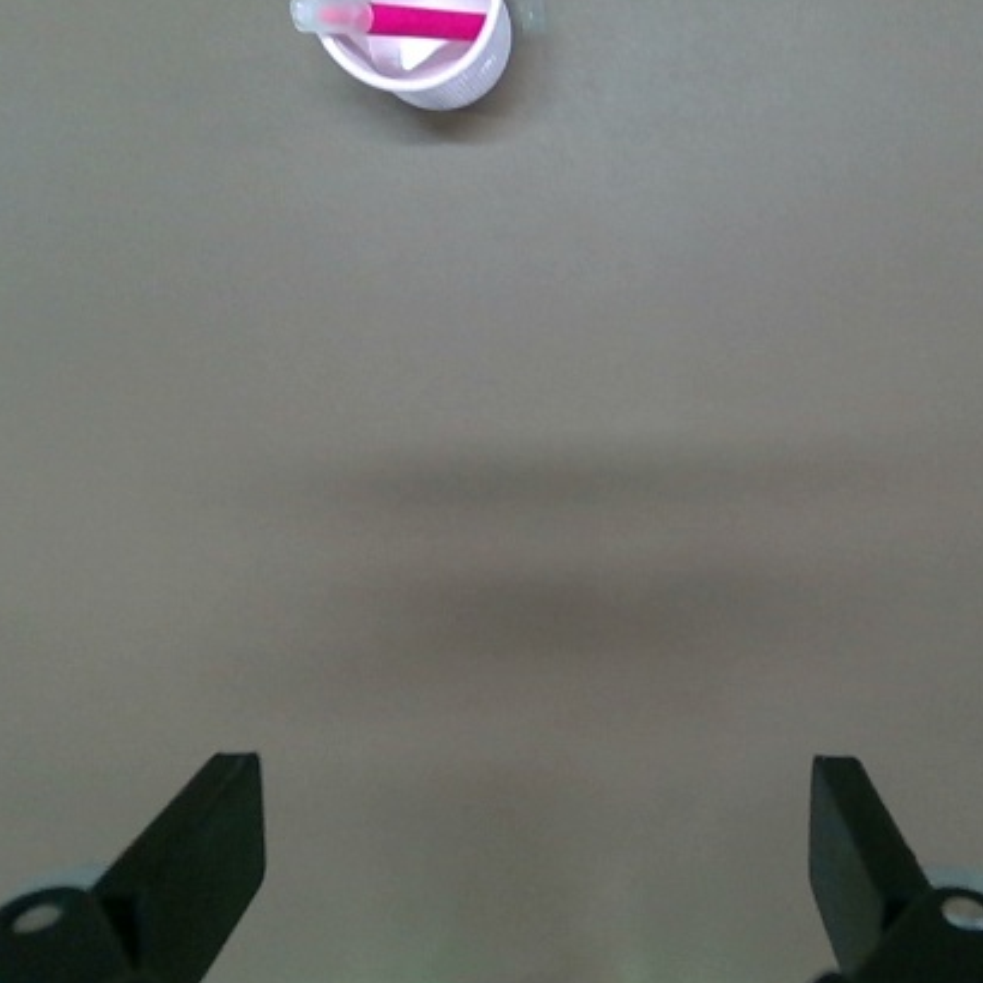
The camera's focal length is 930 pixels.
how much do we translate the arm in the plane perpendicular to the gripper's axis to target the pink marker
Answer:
12.0 cm to the left / 22.8 cm up
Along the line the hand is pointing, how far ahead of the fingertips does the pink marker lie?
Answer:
28.9 cm
